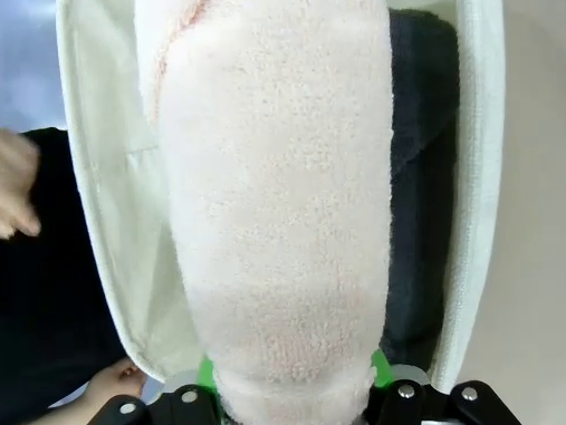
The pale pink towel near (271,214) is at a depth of 8 cm.
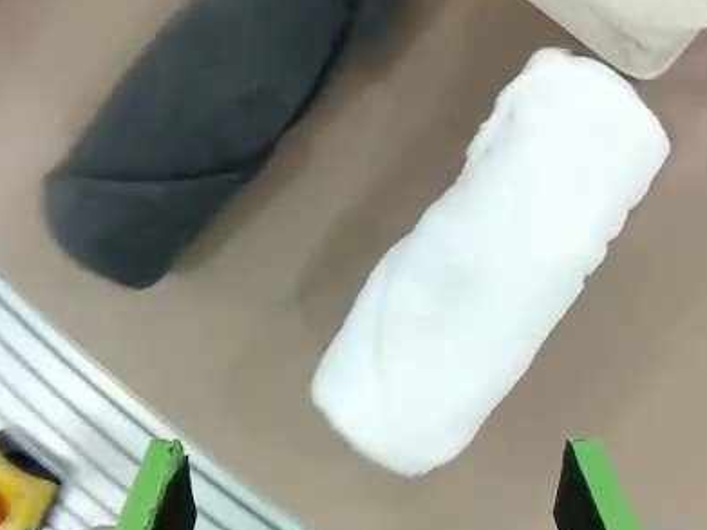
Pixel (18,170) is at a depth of 36 cm.
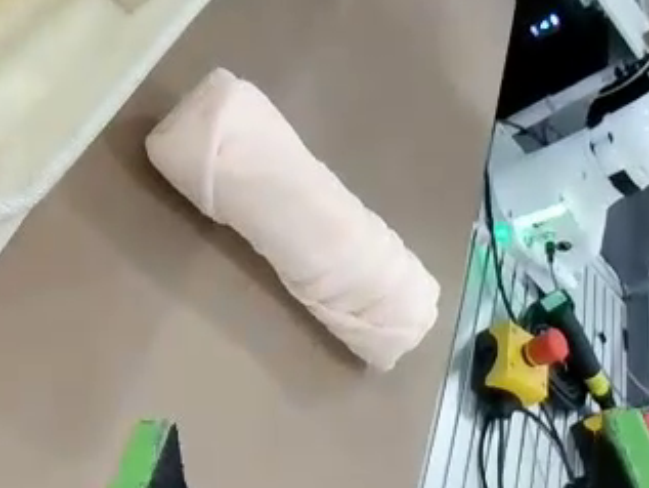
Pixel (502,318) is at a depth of 93 cm.
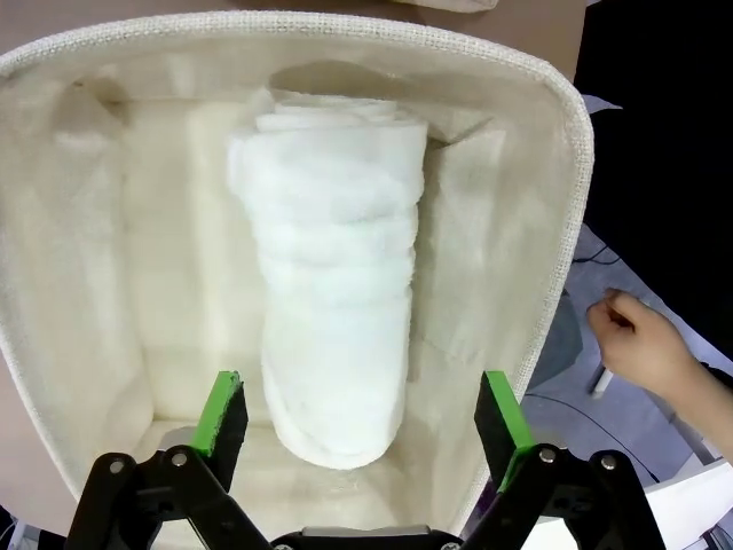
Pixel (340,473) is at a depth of 27 cm.
